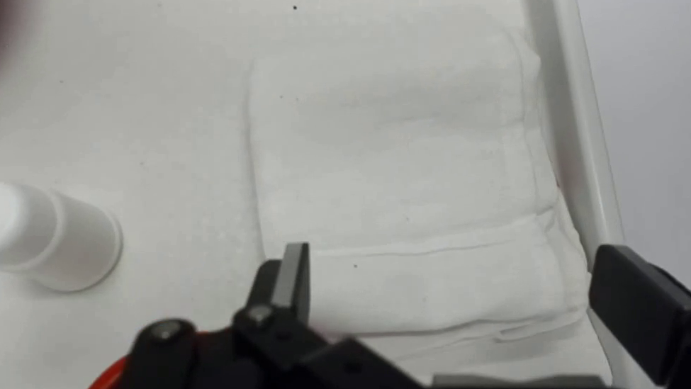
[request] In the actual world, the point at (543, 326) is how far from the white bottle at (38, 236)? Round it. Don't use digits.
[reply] twenty-three centimetres
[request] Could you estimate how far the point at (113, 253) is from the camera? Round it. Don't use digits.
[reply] twenty-five centimetres
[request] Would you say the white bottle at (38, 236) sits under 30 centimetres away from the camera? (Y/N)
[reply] Y
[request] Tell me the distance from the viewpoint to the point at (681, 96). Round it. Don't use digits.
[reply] thirty-one centimetres
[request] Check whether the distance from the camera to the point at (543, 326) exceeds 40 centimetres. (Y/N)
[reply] N
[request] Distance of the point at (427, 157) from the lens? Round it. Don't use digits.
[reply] twenty-seven centimetres
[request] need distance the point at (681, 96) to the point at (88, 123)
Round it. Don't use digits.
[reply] thirty-four centimetres
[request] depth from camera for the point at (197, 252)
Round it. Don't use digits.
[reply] twenty-six centimetres
